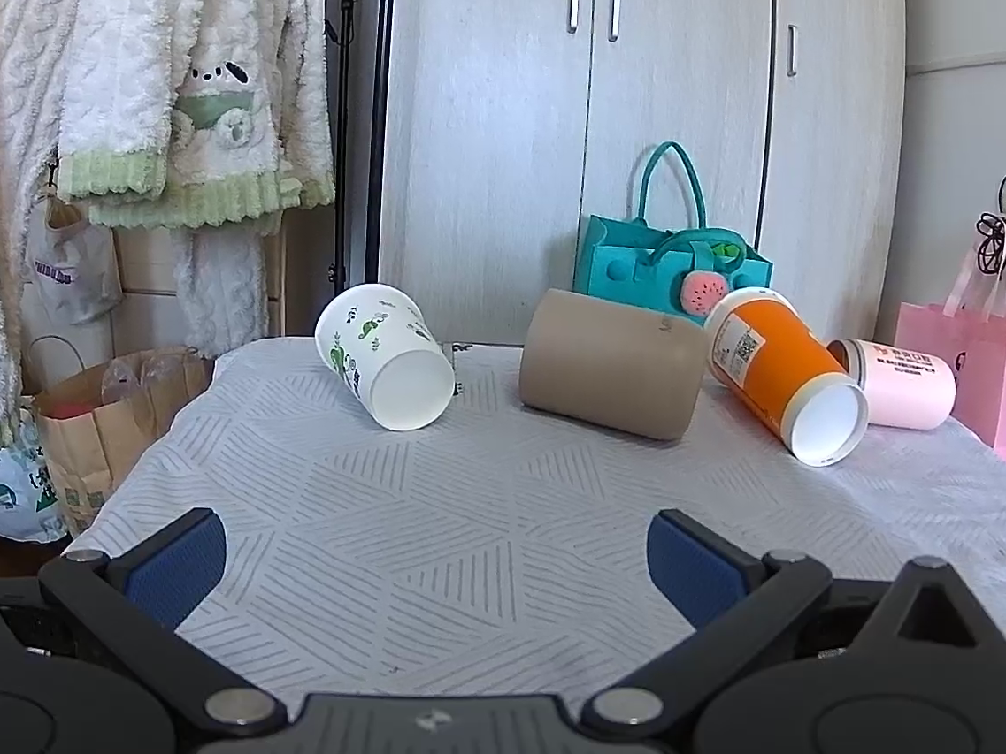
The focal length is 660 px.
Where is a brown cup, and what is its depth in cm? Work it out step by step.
Pixel: (605, 363)
Opposite edges: (525, 345), (700, 386)
Size in the image = √((700 - 525)² + (386 - 345)²) = 180 px
Actual size ≈ 10.3 cm
Depth = focal length × actual size / size in the image = 660 × 10.3 / 180 = 37.8 cm
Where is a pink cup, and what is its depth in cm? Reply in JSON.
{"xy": [910, 392], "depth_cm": 38.6}
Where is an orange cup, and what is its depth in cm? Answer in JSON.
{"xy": [767, 355], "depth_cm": 38.0}
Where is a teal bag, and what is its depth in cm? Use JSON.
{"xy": [630, 263], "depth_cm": 88.4}
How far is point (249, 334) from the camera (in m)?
1.090
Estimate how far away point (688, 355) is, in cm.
34.7
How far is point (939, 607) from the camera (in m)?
0.068
